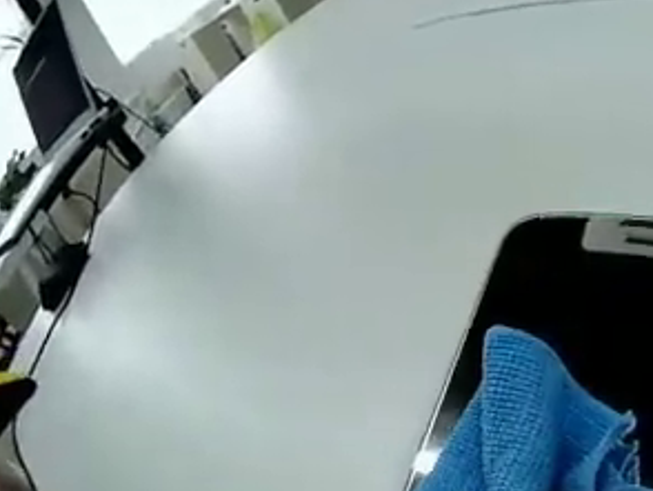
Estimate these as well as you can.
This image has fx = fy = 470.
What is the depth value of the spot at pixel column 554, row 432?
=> ~10 cm.
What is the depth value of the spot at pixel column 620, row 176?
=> ~19 cm.
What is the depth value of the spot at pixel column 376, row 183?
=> ~29 cm.
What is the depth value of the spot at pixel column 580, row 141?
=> ~22 cm.
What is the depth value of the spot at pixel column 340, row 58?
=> ~54 cm.
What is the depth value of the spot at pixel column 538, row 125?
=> ~25 cm.
